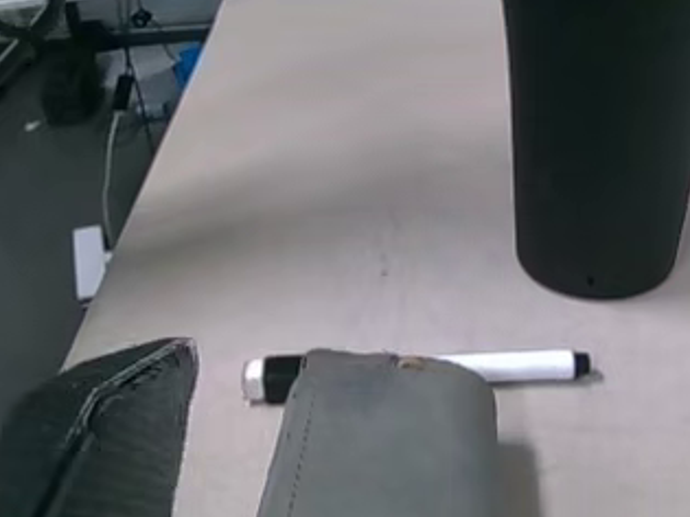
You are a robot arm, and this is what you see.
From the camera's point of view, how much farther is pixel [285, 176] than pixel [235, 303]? 0.090 meters.
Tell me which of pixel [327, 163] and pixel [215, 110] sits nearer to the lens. Pixel [327, 163].
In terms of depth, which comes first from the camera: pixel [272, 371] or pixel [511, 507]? Pixel [511, 507].
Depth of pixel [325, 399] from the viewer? 0.228 meters.
